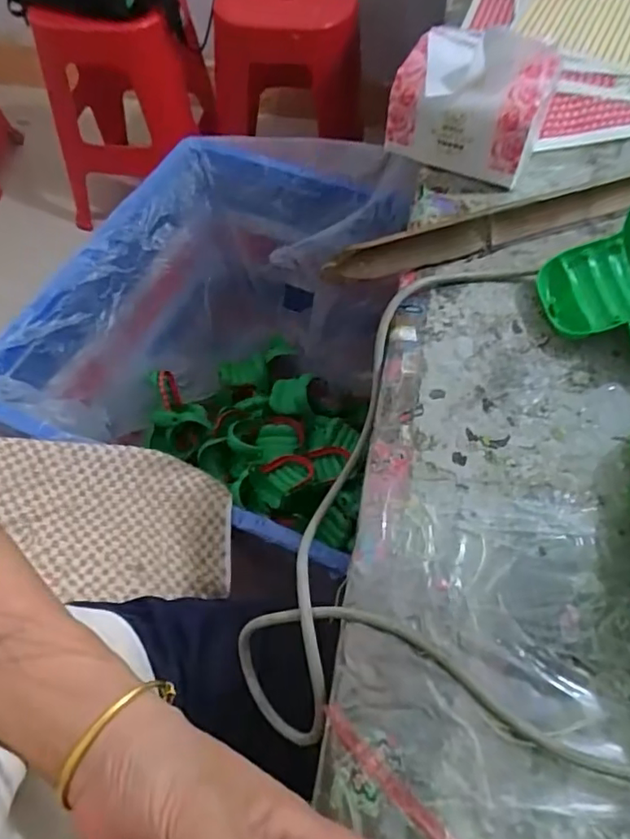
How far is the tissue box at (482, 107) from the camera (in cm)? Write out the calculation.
Opposite edges: (505, 28), (456, 174)
Real size ≈ 13.5 cm
Size in the image = sqrt((505 - 456)^2 + (174 - 28)^2) = 154 px
Focal length ≈ 570 px
Distance = focal length * real size / size in the image = 570 * 13.5 / 154 = 50.0 cm
